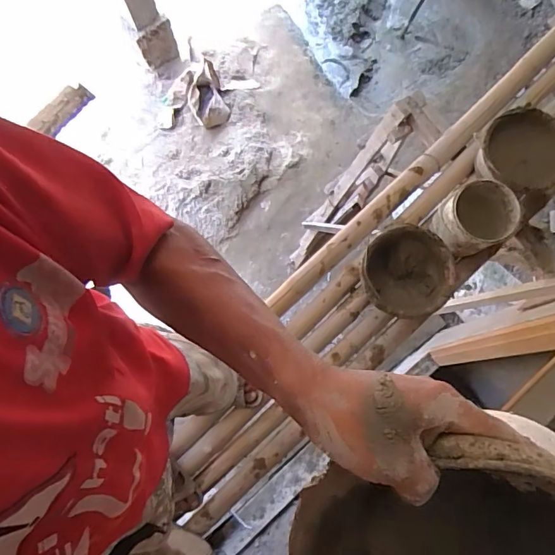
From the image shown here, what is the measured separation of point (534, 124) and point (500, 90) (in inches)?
11.52

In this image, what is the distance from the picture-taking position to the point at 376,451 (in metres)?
0.253

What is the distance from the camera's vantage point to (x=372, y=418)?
256 mm

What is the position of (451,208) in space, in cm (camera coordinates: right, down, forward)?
(49.3, -19.5, 131.8)

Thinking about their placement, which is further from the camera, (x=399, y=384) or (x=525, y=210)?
(x=525, y=210)

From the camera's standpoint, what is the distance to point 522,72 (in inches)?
63.88

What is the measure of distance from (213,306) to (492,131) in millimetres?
1338

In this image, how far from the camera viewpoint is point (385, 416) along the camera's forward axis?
0.839 ft

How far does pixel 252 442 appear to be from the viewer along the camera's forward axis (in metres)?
1.387

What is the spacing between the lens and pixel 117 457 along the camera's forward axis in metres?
0.339

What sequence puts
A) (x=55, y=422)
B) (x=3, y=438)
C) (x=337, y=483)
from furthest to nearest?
(x=337, y=483) → (x=55, y=422) → (x=3, y=438)

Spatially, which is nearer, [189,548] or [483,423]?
[483,423]

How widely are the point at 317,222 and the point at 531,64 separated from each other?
1.244m

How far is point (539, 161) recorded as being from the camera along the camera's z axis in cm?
134.8

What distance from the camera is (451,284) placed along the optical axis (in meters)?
1.273

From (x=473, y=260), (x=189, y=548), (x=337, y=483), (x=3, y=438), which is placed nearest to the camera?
(x=3, y=438)

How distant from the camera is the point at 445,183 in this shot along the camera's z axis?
1538mm

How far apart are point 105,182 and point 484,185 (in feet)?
4.056

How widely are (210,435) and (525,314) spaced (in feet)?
4.430

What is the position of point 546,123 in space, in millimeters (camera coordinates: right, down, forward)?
(789, -451, 1361)

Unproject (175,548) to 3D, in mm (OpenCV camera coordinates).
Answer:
(-281, 744, 1276)

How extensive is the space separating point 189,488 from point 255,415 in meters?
0.269

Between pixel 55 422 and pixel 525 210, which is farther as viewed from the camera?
pixel 525 210
